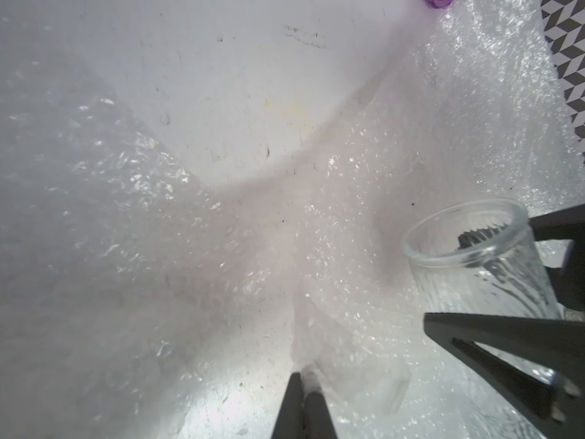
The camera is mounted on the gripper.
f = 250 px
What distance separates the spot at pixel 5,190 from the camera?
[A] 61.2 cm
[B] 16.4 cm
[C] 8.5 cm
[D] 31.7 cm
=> [C] 8.5 cm
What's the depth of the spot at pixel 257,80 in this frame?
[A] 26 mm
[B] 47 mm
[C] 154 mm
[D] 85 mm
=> [C] 154 mm
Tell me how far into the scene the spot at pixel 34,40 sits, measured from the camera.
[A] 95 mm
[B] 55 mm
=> [A] 95 mm
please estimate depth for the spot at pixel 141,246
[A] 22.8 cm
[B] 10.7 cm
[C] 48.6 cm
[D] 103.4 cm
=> [B] 10.7 cm
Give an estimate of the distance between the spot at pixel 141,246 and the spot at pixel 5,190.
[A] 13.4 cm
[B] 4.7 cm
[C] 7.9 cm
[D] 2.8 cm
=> [B] 4.7 cm
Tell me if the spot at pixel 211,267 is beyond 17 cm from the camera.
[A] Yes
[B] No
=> [B] No
